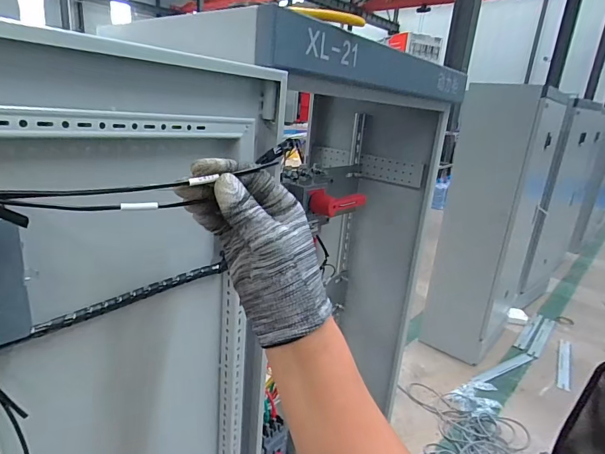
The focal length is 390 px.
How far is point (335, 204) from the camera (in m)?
0.762
